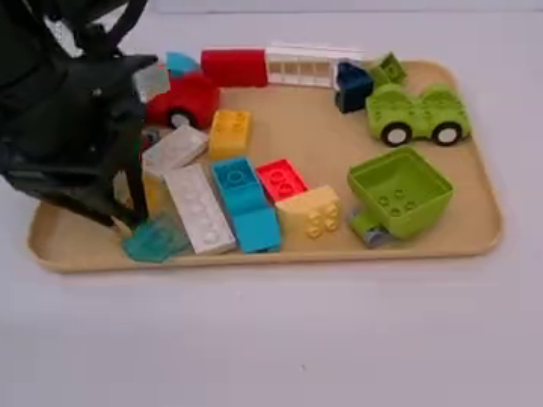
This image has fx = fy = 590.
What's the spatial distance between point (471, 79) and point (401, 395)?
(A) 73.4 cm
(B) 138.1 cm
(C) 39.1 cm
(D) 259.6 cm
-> C
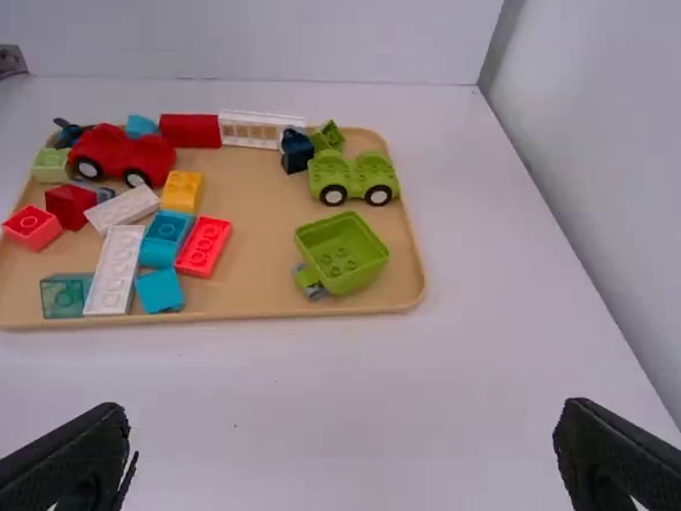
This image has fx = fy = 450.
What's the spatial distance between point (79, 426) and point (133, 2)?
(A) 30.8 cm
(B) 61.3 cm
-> B
